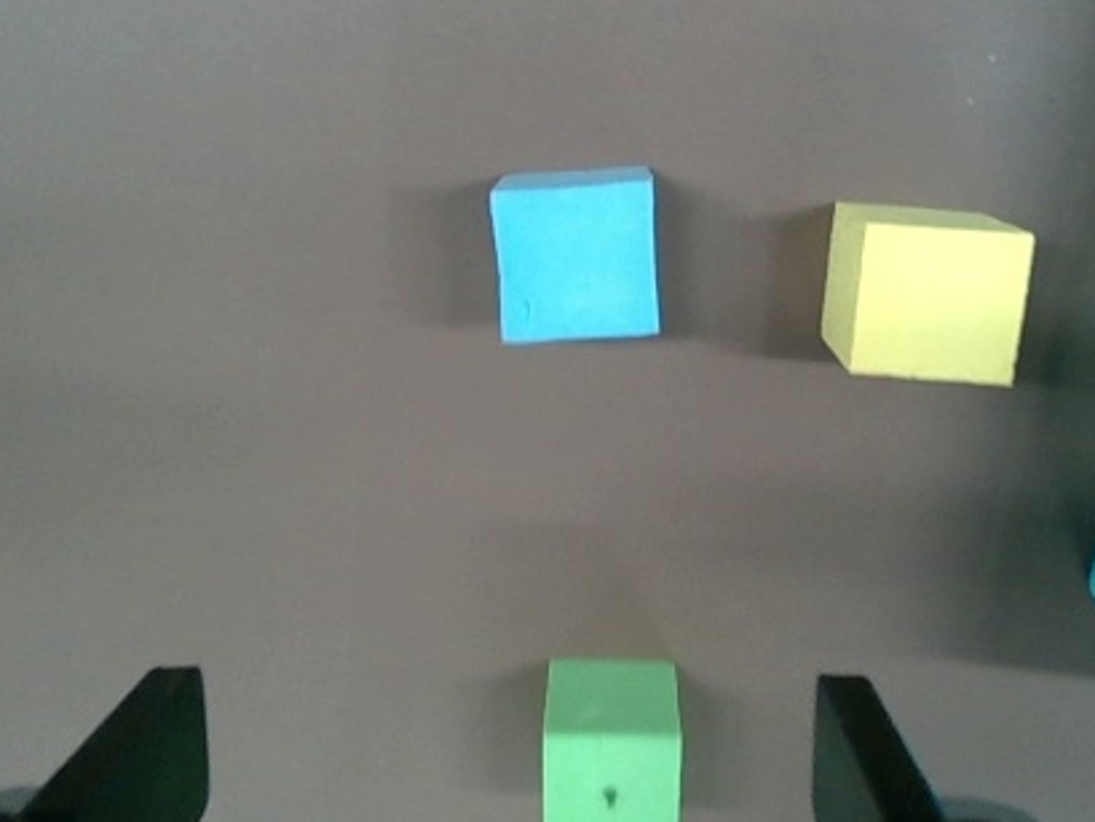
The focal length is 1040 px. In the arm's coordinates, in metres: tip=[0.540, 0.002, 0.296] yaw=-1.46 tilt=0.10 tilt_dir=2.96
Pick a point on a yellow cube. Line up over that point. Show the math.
Yellow cube: pixel (922, 282)
Going straight down, the gripper lands at: (571, 341)
Error right in the image ≈ 0.134 m
Error up in the image ≈ 0.022 m
Image right, in the arm's axes = (cos(yaw), sin(yaw)) = (cos(-1.46), sin(-1.46)) = (0.111, -0.994)
Image up, in the arm's axes = (-sin(yaw), cos(yaw)) = (0.994, 0.111)
Move = error right × image right + error up × image up = 0.134 × (0.111, -0.994) + 0.022 × (0.994, 0.111) = (0.037, -0.131) m
New position = tip + move = (0.540, 0.002) + (0.037, -0.131) = (0.577, -0.129) m
Distance to move = √(0.037² + (-0.131)²) = 0.136 m
Lined up already (within 0.02 m)? 0.136 ≥ 0.02, so no
